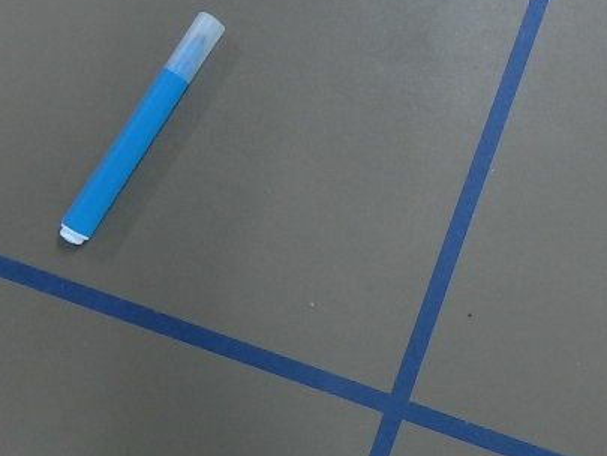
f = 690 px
Q1. How far into the scene is the surface at <360, 116>, counting from the camera?
1) 193.7 centimeters 2) 111.0 centimeters 3) 63.6 centimeters 4) 36.4 centimeters
A1. 4

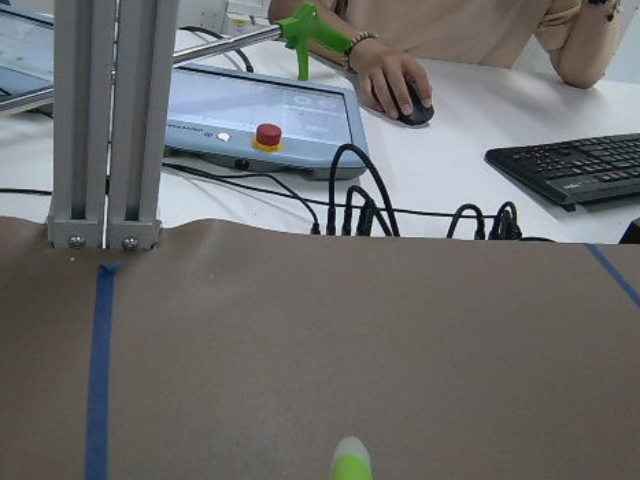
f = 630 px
Q2. How far into the scene is the surface at <202, 226>, counting from the camera?
1) 44.4 centimeters 2) 84.5 centimeters
A2. 1

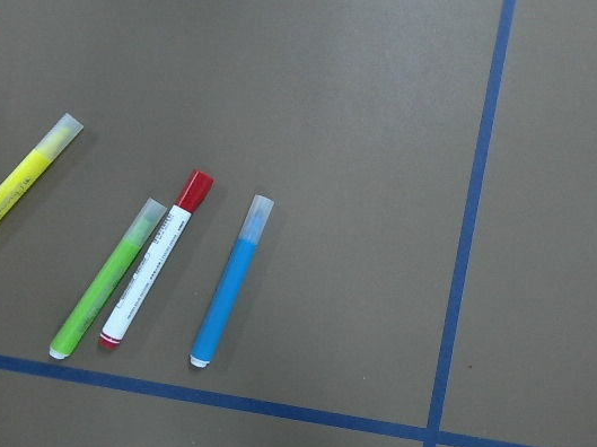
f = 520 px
Q3. How far into the scene is the surface at <560, 172>, counting from the camera?
1) 41.3 centimeters 2) 87.5 centimeters
A3. 1

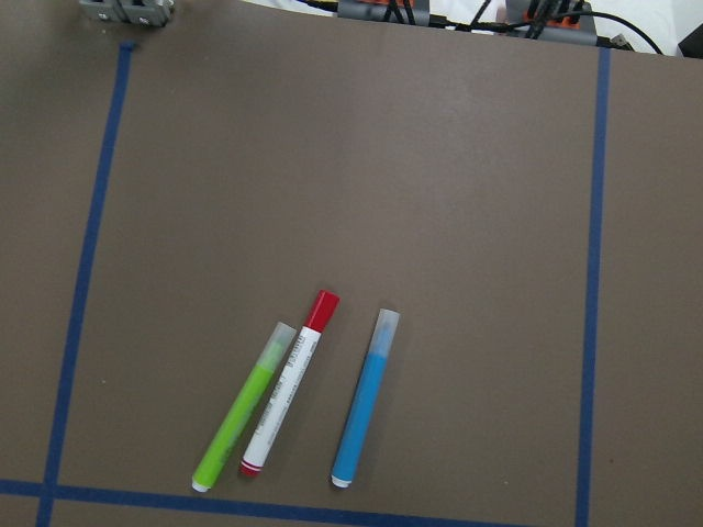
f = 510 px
Q4. How far into the scene is the surface at <142, 96>, counting from the camera?
1) 23.9 centimeters 2) 41.5 centimeters
A4. 2

